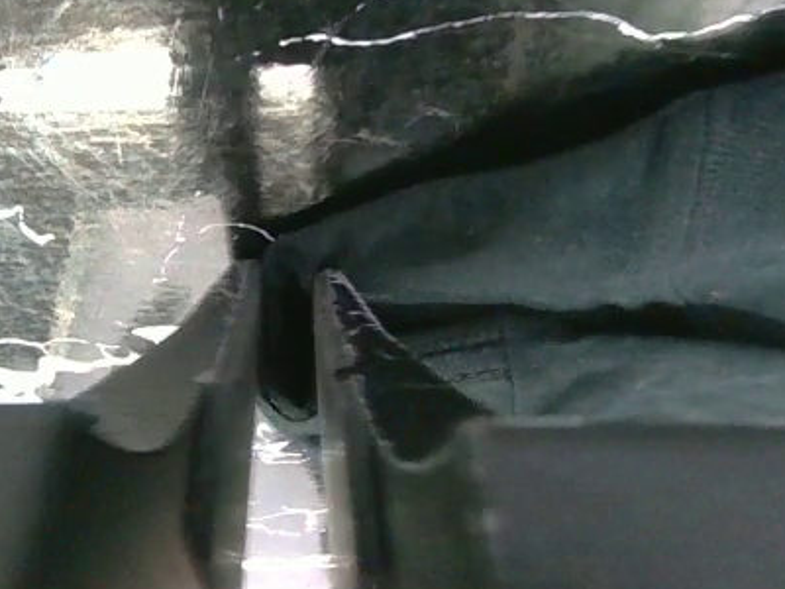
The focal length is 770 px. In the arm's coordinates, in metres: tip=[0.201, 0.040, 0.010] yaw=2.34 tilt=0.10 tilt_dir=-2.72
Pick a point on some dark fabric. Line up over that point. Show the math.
Dark fabric: at (707, 262)
Spot straight below the gripper: (287, 284)
Gap right in the picture ~ 0.073 m
Gap up in the picture ~ 0.017 m
Picture right, in the arm's axes = (cos(yaw), sin(yaw)) = (cos(2.34), sin(2.34)) = (-0.696, 0.718)
Picture up, in the arm's axes = (-sin(yaw), cos(yaw)) = (-0.718, -0.696)
Move = gap right * picture right + gap up * picture up = 0.073 * (-0.696, 0.718) + 0.017 * (-0.718, -0.696) = (-0.063, 0.041) m
Target = tip + move = (0.201, 0.040) + (-0.063, 0.041) = (0.138, 0.081) m
Length of the move = sqrt((-0.063)**2 + 0.041**2) = 0.075 m
Lined up to begin with (within 0.02 m)? 0.075 >= 0.02, so no
